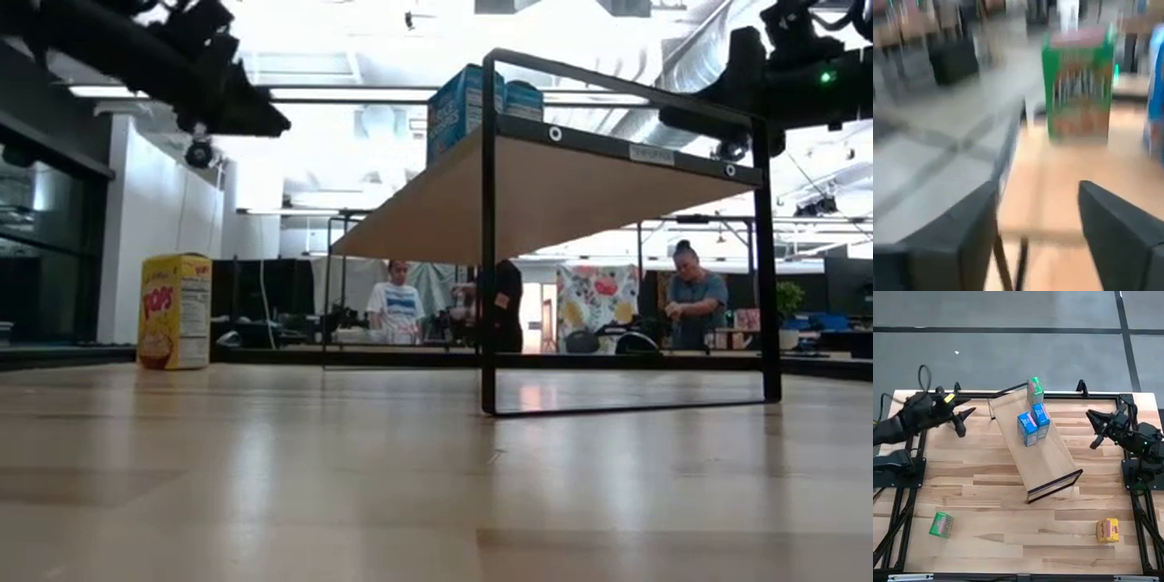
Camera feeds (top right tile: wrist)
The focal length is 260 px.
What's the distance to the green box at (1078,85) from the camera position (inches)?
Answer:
11 inches
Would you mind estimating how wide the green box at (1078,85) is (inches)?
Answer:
3 inches
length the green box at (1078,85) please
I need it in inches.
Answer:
5 inches
